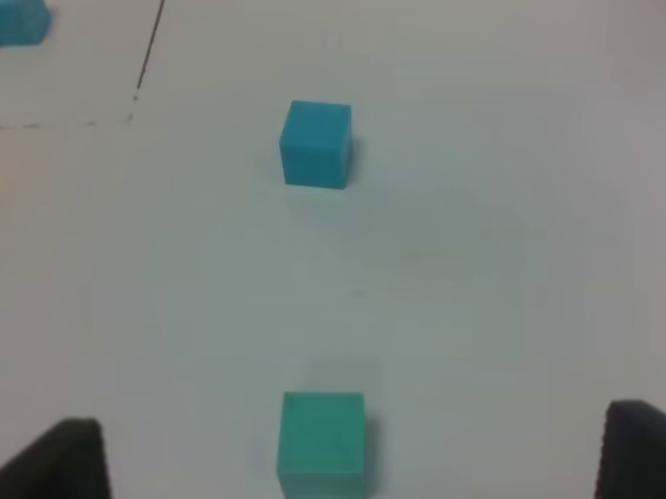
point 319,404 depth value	324 mm
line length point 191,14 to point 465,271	314 mm
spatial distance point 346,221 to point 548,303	126 mm
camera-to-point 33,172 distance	462 mm
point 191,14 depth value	572 mm
